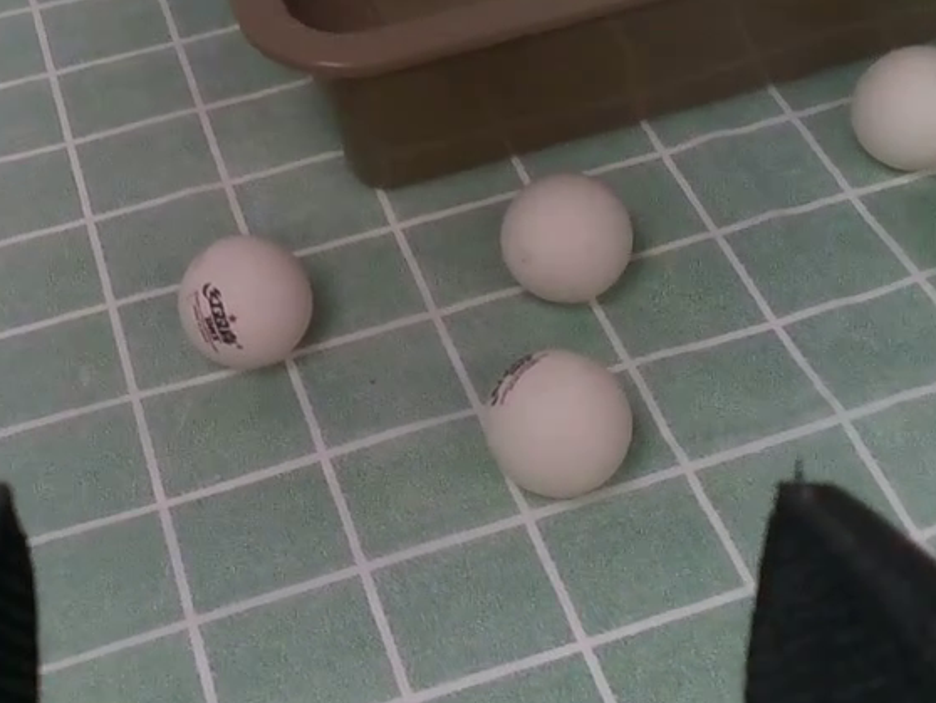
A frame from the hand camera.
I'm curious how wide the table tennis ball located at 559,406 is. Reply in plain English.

Close to 1.5 in.

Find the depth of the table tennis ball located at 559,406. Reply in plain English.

It's 15.8 in away.

